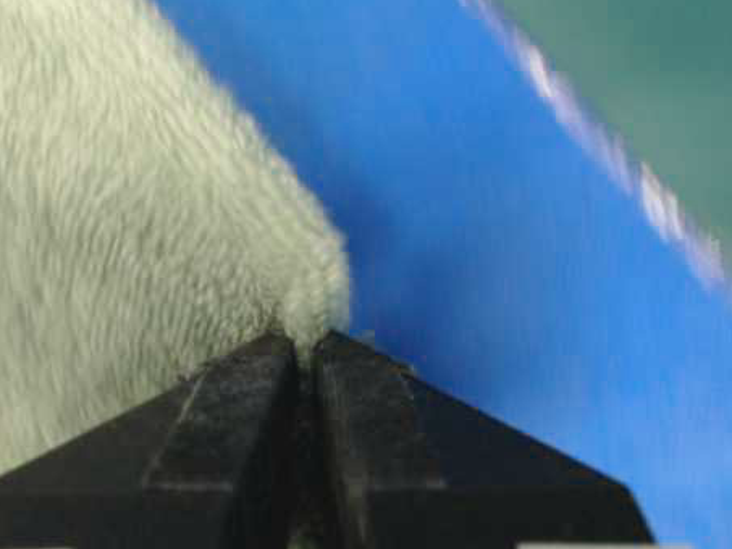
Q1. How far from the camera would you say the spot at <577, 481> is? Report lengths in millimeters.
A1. 93 mm

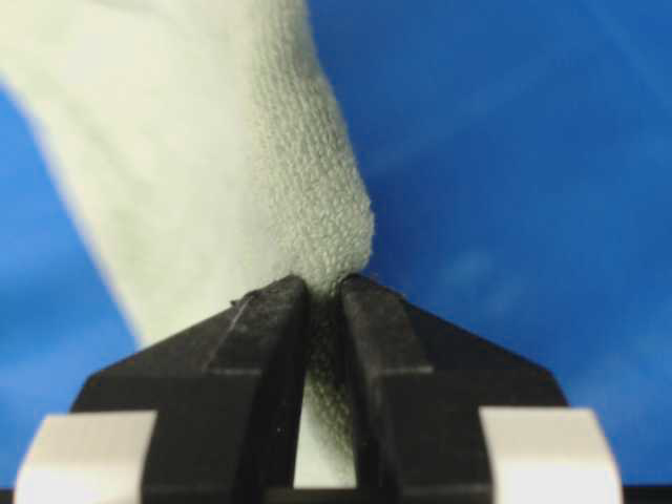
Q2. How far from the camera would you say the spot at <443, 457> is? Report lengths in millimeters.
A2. 77 mm

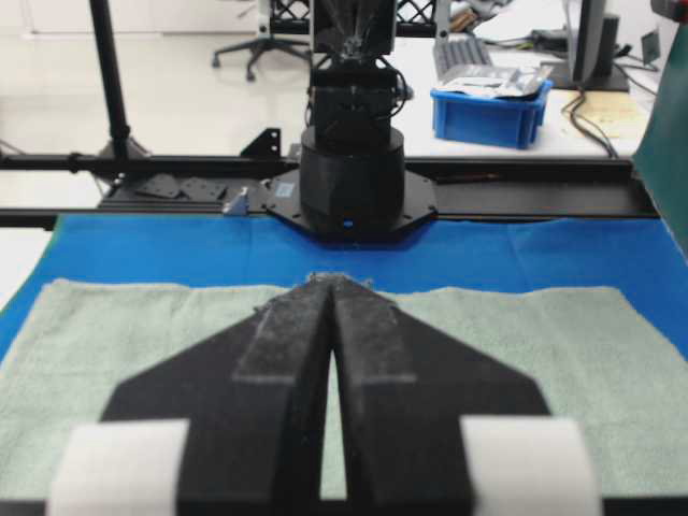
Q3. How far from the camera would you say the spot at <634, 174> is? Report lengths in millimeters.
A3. 911 mm

